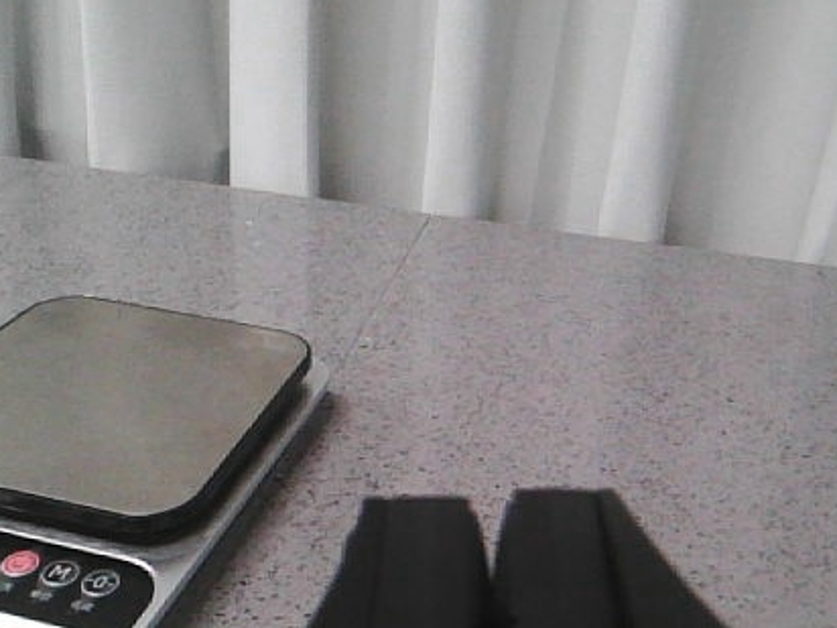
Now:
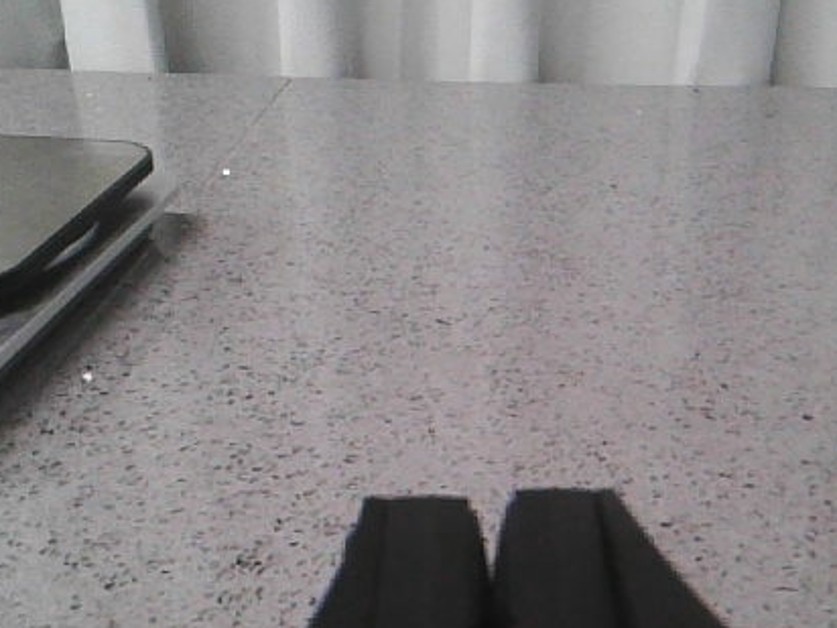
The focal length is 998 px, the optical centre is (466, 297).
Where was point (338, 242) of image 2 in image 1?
[466, 446]
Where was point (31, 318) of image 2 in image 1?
[203, 542]
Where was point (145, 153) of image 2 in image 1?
[305, 350]
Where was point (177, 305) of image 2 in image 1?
[321, 512]
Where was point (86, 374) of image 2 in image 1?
[240, 592]
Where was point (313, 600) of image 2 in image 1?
out of view
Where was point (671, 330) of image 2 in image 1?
[773, 606]
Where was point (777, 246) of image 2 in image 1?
out of view
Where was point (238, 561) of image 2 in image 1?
out of view
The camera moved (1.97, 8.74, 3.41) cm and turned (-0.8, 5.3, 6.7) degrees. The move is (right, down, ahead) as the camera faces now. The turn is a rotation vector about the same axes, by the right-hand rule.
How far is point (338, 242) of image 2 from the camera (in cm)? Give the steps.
Same point in image 1: (466, 446)
Lens distortion: small
Corrected for the turn = (466, 446) rotated by (0.8, -5.3, -6.7) degrees = (390, 437)
Shift in y = 437 - 242 = 195 px
Pixels from centre = 437 - 297 = 140 px
Depth = (focal length · move down - pixels from centre · move ahead) / shift = (998 · 8.74 - 140 · 3.41) / 195 = (8722.52 - 477.4) / 195 = 8245.12 / 195 = 42.3 cm
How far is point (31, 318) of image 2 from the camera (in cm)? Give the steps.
Same point in image 1: (203, 542)
Lens distortion: small
Corrected for the turn = (203, 542) rotated by (0.8, -5.3, -6.7) degrees = (134, 569)
Shift in y = 569 - 318 = 251 px
Pixels from centre = 569 - 297 = 272 px
Depth = (focal length · move down - pixels from centre · move ahead) / shift = (998 · 8.74 - 272 · 3.41) / 251 = (8722.52 - 927.52) / 251 = 7795 / 251 = 31.1 cm
